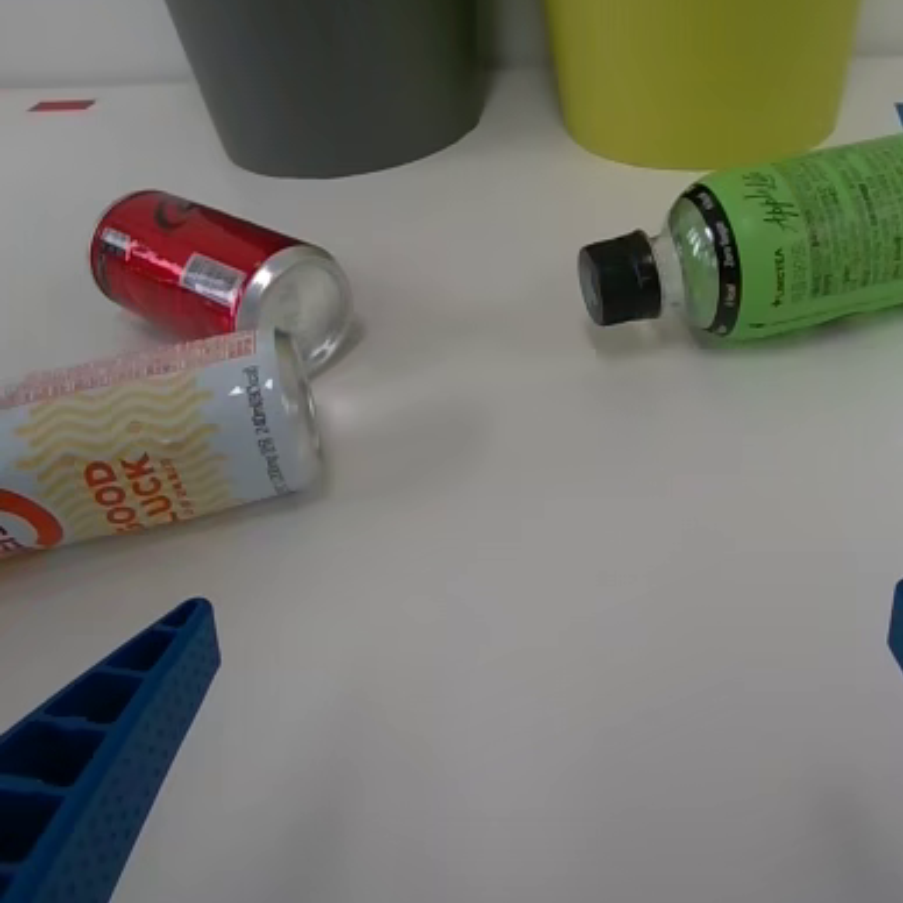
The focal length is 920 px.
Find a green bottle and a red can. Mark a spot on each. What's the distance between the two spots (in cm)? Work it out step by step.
Green bottle: at (885, 222), depth: about 31.5 cm
Red can: at (187, 268), depth: about 33.6 cm
Gap in the image plane: about 25.1 cm
Depth gap = 33.6 - 31.5 = 2.1 cm
Straight-line distance = sqrt(gap in the image plane^2 + depth gap^2) = sqrt(25.1^2 + 2.1^2) = 25.2 cm
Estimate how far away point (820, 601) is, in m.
0.249
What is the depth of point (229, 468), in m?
0.269
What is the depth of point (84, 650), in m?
0.253
